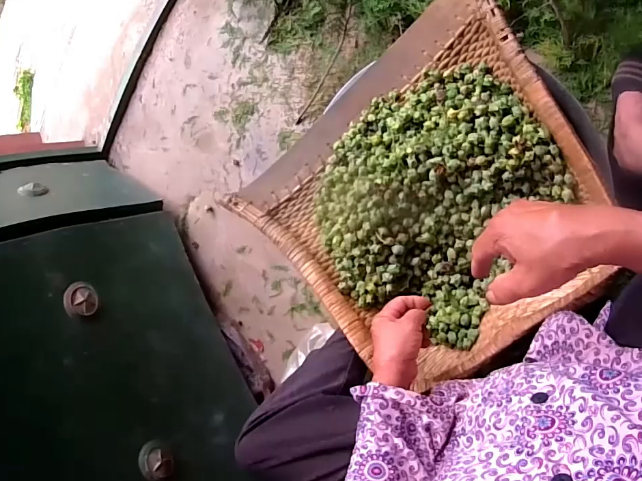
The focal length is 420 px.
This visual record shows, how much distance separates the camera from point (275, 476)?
47.8cm

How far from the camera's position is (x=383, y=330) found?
476mm

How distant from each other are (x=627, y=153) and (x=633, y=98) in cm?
9.3

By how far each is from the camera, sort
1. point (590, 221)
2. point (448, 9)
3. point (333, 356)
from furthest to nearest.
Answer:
point (333, 356) → point (448, 9) → point (590, 221)

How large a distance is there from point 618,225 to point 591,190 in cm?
20.4

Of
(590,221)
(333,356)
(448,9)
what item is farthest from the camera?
(333,356)

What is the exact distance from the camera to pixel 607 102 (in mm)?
527

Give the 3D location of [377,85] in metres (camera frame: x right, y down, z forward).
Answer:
(0.078, -0.234, 0.597)

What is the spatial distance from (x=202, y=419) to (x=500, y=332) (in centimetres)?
71.5

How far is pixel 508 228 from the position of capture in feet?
0.927

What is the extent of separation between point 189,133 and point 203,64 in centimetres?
18.7

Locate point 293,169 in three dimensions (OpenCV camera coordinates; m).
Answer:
(-0.045, -0.115, 0.676)

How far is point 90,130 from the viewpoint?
1341mm

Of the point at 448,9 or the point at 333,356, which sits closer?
the point at 448,9

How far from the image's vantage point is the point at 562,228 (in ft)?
0.794

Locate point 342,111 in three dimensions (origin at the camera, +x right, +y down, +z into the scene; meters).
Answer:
(0.030, -0.205, 0.645)

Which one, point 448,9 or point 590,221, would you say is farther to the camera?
point 448,9

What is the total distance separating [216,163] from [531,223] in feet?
2.847

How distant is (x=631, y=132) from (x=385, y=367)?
0.451m

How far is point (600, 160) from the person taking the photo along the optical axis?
0.426 m

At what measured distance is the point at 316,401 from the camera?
541mm

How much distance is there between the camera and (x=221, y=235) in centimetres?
104.1
